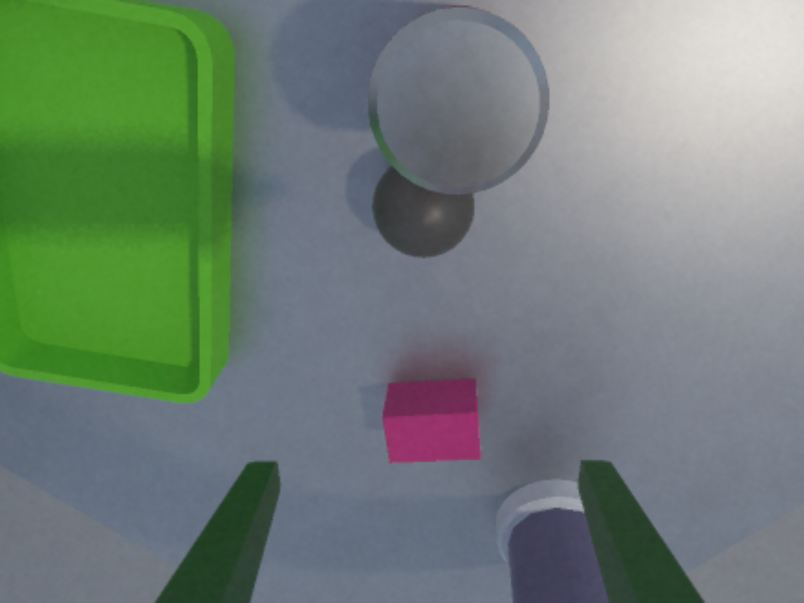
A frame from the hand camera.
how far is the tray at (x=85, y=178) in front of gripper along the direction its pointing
239 mm ahead.
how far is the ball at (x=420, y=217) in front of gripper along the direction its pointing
I'd say 176 mm.
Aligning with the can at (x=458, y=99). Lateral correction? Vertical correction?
Shift 11 mm to the right and 69 mm up.
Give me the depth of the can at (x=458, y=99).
Looks like 205 mm.
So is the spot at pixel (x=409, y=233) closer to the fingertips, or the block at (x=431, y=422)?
closer: the spot at pixel (x=409, y=233)
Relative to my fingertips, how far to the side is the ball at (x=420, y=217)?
Close to 4 mm to the left.
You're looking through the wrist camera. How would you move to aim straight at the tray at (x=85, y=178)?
Move 207 mm to the left and 5 mm up.
